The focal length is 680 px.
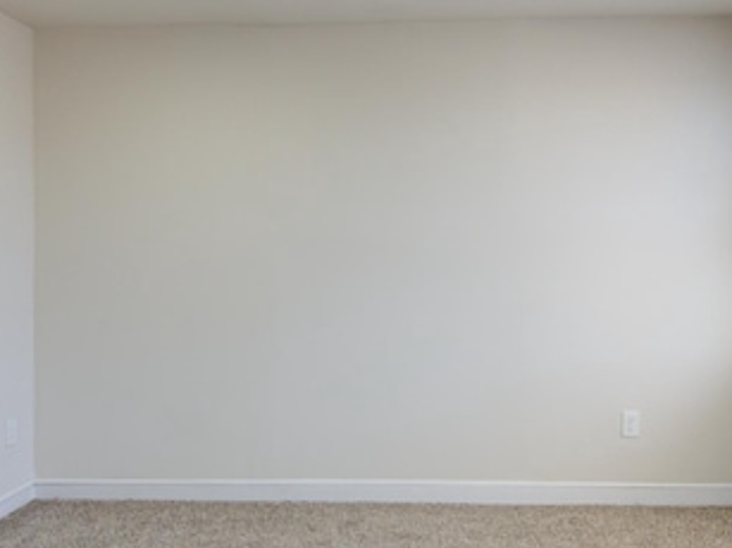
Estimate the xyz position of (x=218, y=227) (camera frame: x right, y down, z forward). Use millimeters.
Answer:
(-741, -227, 3393)

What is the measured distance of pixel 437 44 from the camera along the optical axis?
3355 mm

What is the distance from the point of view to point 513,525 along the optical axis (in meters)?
3.03

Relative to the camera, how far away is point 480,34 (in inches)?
132

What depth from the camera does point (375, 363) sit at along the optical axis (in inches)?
133

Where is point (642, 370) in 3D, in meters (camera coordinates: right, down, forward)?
(1.35, 0.48, 3.29)

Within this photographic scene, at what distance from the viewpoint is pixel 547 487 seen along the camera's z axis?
3304mm

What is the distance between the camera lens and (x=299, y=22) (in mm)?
3368

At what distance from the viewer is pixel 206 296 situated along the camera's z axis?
134 inches

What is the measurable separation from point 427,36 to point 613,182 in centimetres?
115

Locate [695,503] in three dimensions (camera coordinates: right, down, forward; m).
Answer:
(1.61, 1.13, 3.26)

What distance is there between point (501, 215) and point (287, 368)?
1309 millimetres

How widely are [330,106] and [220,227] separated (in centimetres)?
81

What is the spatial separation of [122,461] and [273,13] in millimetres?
2331

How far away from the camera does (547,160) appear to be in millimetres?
3326

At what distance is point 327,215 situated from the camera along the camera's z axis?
3373mm

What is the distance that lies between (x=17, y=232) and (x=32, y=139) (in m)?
0.49

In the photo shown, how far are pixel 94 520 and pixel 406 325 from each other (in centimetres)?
174
